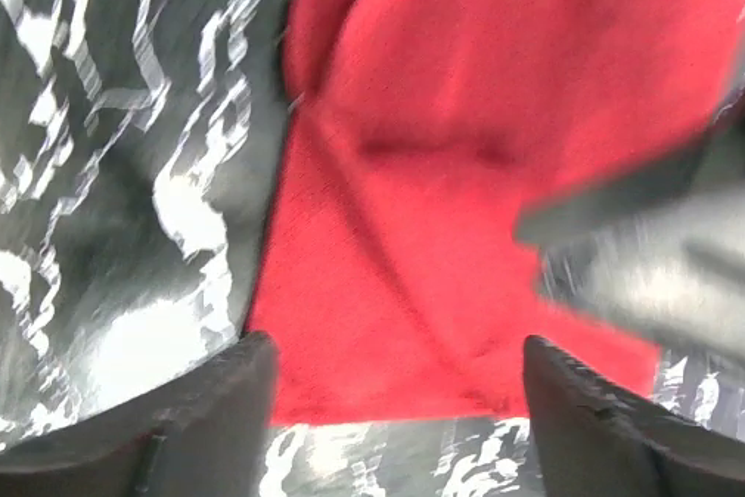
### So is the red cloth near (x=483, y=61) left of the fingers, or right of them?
Confirmed: right.

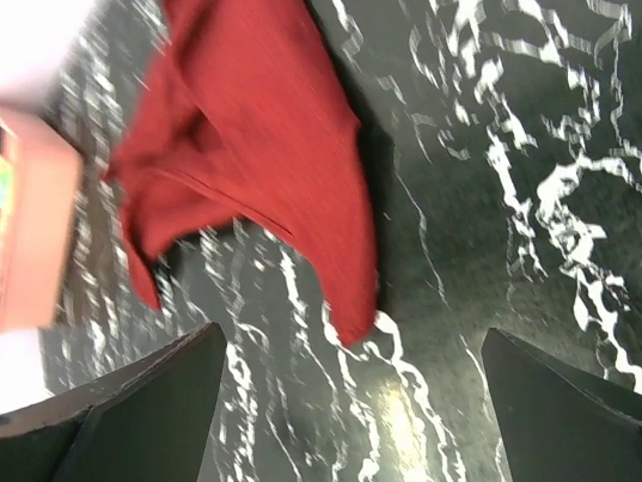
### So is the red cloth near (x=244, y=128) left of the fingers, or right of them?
Confirmed: left.

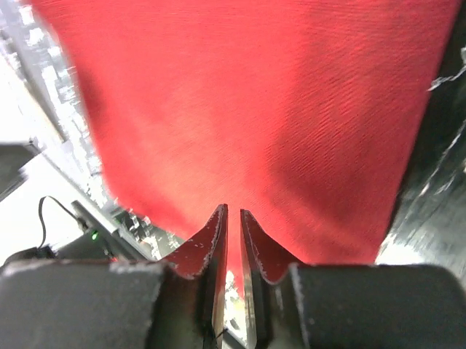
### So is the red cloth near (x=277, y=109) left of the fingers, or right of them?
Confirmed: right.

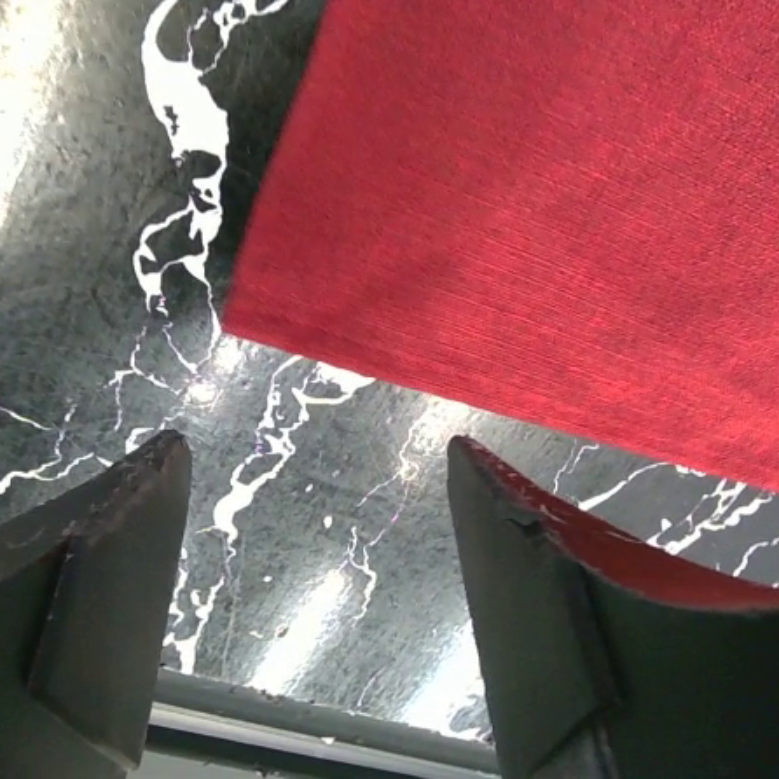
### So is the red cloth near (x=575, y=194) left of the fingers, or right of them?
Confirmed: right.

